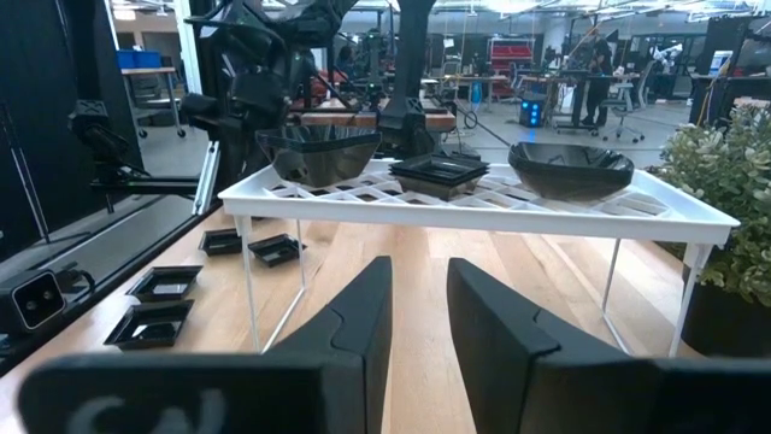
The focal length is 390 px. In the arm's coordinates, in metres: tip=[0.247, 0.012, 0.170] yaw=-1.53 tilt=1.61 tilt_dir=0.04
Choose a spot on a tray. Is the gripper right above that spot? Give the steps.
Tray: pixel (439, 170)
Spot straight below the gripper: below the picture
Error right in the picture: about 0.035 m
Error up in the picture: about 0.231 m
Picture right, in the arm's axes = (cos(yaw), sin(yaw)) = (cos(-1.53), sin(-1.53)) = (0.041, -0.999)
Picture up, in the arm's axes = (-sin(yaw), cos(yaw)) = (0.999, 0.041)
Move = error right * picture right + error up * picture up = 0.035 * (0.041, -0.999) + 0.231 * (0.999, 0.041) = (0.232, -0.025) m
Target = tip + move = (0.247, 0.012) + (0.232, -0.025) = (0.479, -0.013) m
Length of the move = sqrt(0.232^2 + (-0.025)^2) = 0.233 m
Lined up (within 0.02 m)? 0.233 >= 0.02, so no
